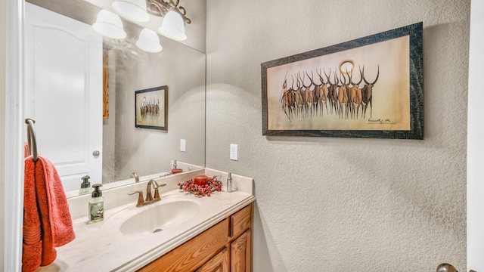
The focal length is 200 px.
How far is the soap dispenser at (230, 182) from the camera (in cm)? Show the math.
Opposite edges: (229, 172), (229, 192)
Real span ≈ 14.3 cm
Span in the image = 192 - 172 = 20 px
Depth = focal length * real span / span in the image = 200 * 14.3 / 20 = 143.0 cm
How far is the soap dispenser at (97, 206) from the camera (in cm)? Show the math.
Opposite edges: (96, 183), (96, 222)
Real span ≈ 19.0 cm
Span in the image = 222 - 183 = 39 px
Depth = focal length * real span / span in the image = 200 * 19.0 / 39 = 97.4 cm
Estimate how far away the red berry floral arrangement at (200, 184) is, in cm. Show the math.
Opposite edges: (177, 185), (222, 185)
Real span ≈ 32.5 cm
Span in the image = 222 - 177 = 45 px
Depth = focal length * real span / span in the image = 200 * 32.5 / 45 = 144.4 cm
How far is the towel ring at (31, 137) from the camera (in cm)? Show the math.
Opposite edges: (29, 118), (35, 161)
Real span ≈ 12.7 cm
Span in the image = sqrt((35 - 29)^2 + (161 - 118)^2) = 43 px
Depth = focal length * real span / span in the image = 200 * 12.7 / 43 = 59.1 cm
